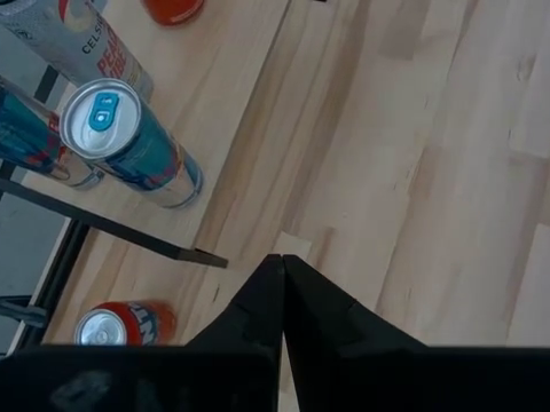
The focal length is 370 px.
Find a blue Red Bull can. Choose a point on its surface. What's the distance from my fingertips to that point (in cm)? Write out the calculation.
Where the fingertips would meet: pixel (285, 274), depth ≈ 11.0 cm
Blue Red Bull can: pixel (112, 131), depth ≈ 21.4 cm
Ahead = object depth - fingertip depth = 21.4 - 11.0 = 10.4 cm
Right of the fingertips ≈ -9.0 cm
Down from the fingertips ≈ -6.5 cm
Total distance = √(ahead² + right² + down²) = √(10.4² + (-9.0)² + (-6.5)²) = 15.2 cm
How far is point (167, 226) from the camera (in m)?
0.334
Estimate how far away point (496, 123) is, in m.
0.448
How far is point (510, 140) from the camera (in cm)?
44.1
